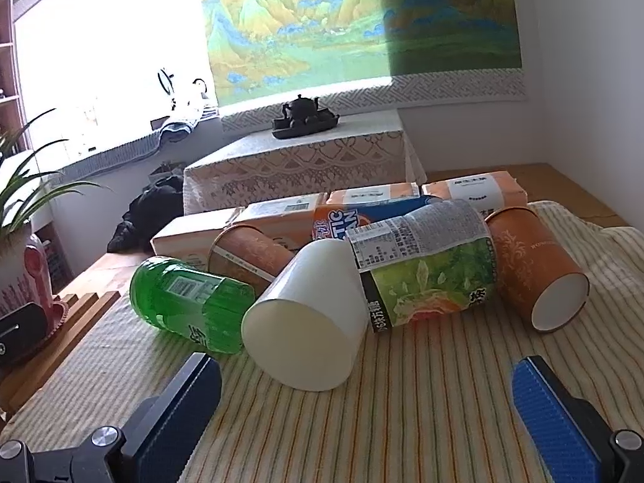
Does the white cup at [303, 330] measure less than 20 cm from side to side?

Yes

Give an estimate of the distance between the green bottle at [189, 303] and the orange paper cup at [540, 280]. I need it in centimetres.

25.2 cm

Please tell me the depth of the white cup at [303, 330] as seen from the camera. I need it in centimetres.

21.9 cm

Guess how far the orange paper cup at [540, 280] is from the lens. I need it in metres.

0.236 m

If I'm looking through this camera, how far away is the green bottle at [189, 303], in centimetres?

26.5 cm

